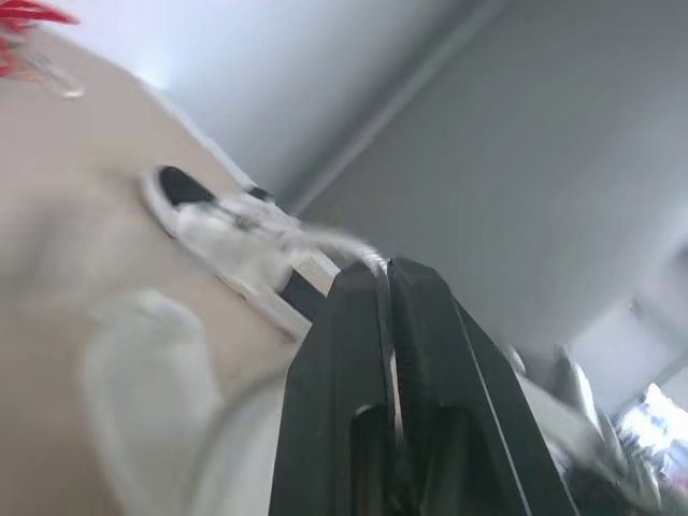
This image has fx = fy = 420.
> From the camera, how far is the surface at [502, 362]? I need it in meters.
0.065
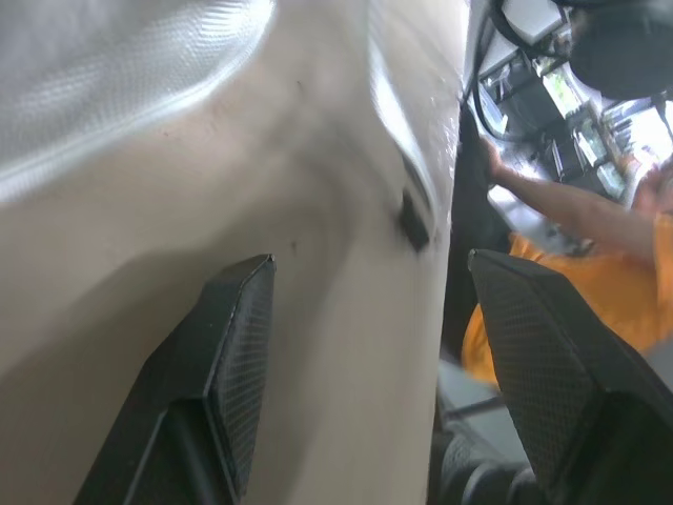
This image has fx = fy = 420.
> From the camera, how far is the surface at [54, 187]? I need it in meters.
0.078
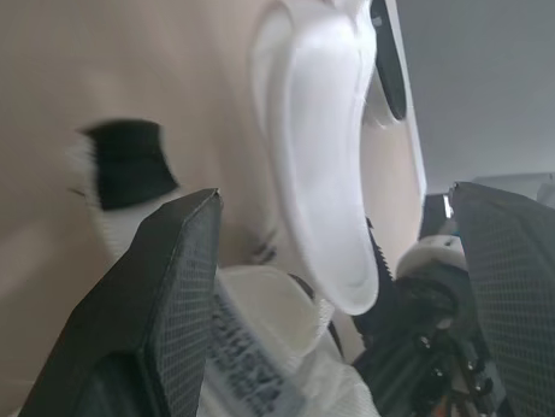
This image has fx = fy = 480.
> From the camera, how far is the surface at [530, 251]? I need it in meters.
0.070
